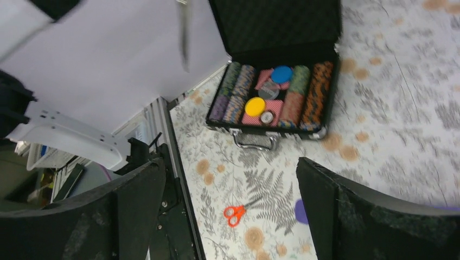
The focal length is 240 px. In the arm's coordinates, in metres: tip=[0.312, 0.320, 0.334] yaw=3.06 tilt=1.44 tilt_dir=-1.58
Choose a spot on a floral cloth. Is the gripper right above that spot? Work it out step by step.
Floral cloth: pixel (390, 146)
Spot straight below the gripper: (326, 231)
Error right in the picture ≈ 0.131 m
Error up in the picture ≈ 0.126 m
Picture right, in the arm's axes = (cos(yaw), sin(yaw)) = (cos(3.06), sin(3.06)) = (-0.997, 0.082)
Picture up, in the arm's axes = (-sin(yaw), cos(yaw)) = (-0.082, -0.997)
Move = error right · picture right + error up · picture up = 0.131 · (-0.997, 0.082) + 0.126 · (-0.082, -0.997) = (-0.141, -0.115) m
Goal = tip + move = (0.312, 0.320) + (-0.141, -0.115) = (0.171, 0.205) m
Length of the move = √((-0.141)² + (-0.115)²) = 0.182 m
Lined up (within 0.02 m)? 0.182 ≥ 0.02, so no
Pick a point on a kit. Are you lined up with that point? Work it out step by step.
Kit: pixel (273, 100)
Spot straight below the gripper: (326, 231)
Error right in the picture ≈ -0.056 m
Error up in the picture ≈ 0.282 m
Picture right, in the arm's axes = (cos(yaw), sin(yaw)) = (cos(3.06), sin(3.06)) = (-0.997, 0.082)
Picture up, in the arm's axes = (-sin(yaw), cos(yaw)) = (-0.082, -0.997)
Move = error right · picture right + error up · picture up = -0.056 · (-0.997, 0.082) + 0.282 · (-0.082, -0.997) = (0.033, -0.286) m
Goal = tip + move = (0.312, 0.320) + (0.033, -0.286) = (0.345, 0.034) m
Length of the move = √(0.033² + (-0.286)²) = 0.288 m
Lined up (within 0.02 m)? 0.288 ≥ 0.02, so no
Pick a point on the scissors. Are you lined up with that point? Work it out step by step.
Scissors: pixel (234, 212)
Spot straight below the gripper: (326, 231)
Error right in the picture ≈ -0.176 m
Error up in the picture ≈ 0.050 m
Picture right, in the arm's axes = (cos(yaw), sin(yaw)) = (cos(3.06), sin(3.06)) = (-0.997, 0.082)
Picture up, in the arm's axes = (-sin(yaw), cos(yaw)) = (-0.082, -0.997)
Move = error right · picture right + error up · picture up = -0.176 · (-0.997, 0.082) + 0.050 · (-0.082, -0.997) = (0.171, -0.064) m
Goal = tip + move = (0.312, 0.320) + (0.171, -0.064) = (0.483, 0.256) m
Length of the move = √(0.171² + (-0.064)²) = 0.183 m
Lined up (within 0.02 m)? 0.183 ≥ 0.02, so no
